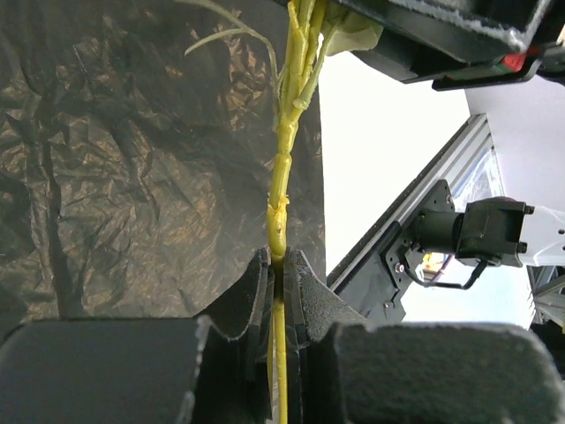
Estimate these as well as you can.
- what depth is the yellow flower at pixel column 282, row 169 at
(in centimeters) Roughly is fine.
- 12cm.
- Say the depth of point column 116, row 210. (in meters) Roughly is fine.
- 0.27m.
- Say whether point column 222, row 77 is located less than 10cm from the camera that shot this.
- No.
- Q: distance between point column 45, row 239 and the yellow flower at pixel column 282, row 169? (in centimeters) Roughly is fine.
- 21cm.
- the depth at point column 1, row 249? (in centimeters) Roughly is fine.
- 23cm.
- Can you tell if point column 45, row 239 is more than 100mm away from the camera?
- Yes.
